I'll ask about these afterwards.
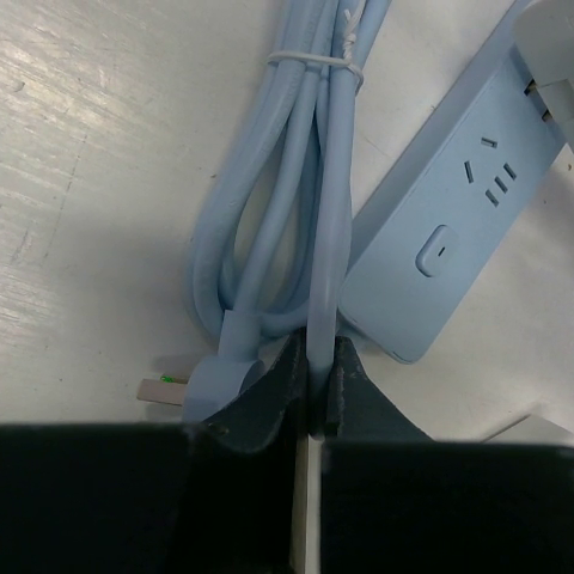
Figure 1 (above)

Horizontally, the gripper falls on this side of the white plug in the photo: left
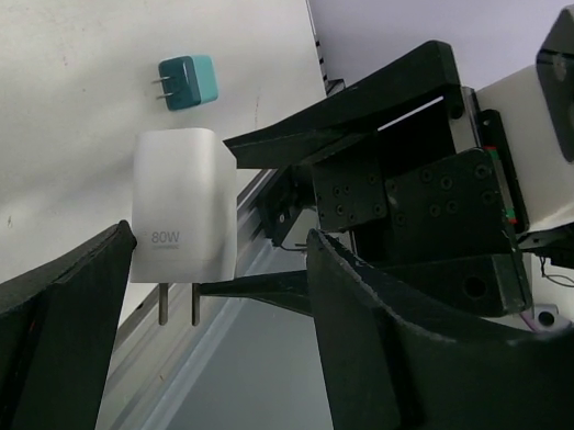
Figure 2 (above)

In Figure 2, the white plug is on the left.
